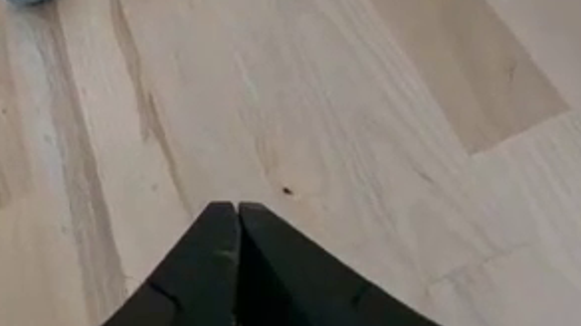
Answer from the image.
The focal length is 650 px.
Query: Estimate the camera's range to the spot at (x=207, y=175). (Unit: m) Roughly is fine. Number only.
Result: 0.36
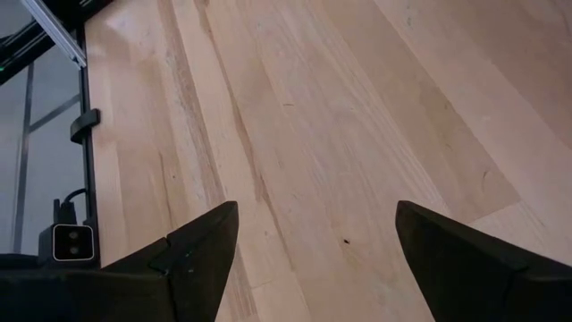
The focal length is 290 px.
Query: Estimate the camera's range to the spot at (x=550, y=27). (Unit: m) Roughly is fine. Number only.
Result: 0.24
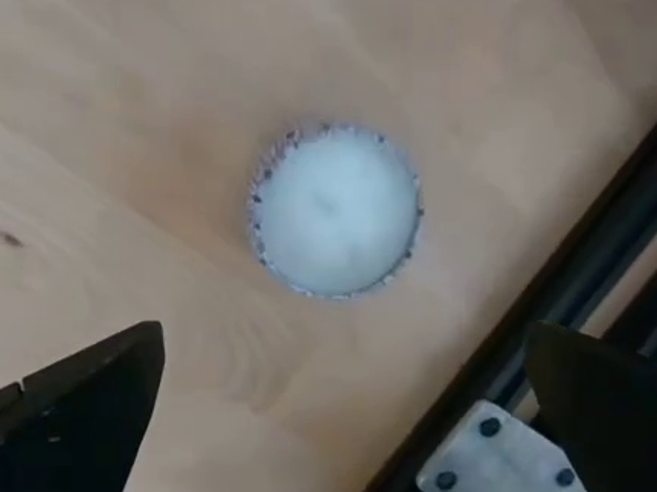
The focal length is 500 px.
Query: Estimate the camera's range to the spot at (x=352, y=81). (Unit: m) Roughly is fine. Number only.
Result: 0.20
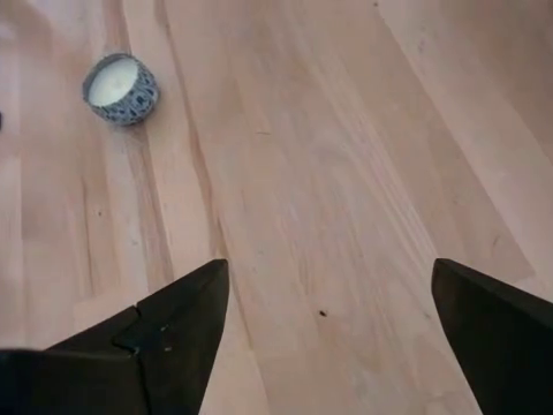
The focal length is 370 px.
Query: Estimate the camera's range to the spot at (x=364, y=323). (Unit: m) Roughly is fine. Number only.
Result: 0.24
